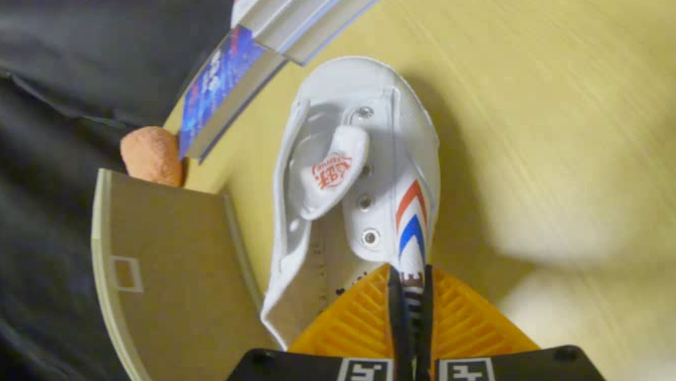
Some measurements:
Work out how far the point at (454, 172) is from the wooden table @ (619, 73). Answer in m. roughly 0.129 m
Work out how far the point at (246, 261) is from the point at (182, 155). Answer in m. roughly 0.245 m
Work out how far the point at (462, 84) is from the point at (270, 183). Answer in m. roughly 0.237 m
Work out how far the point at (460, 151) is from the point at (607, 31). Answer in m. roughly 0.136 m
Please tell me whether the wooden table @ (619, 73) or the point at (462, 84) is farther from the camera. the point at (462, 84)
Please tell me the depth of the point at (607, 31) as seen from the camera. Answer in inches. roughly 5.1 in
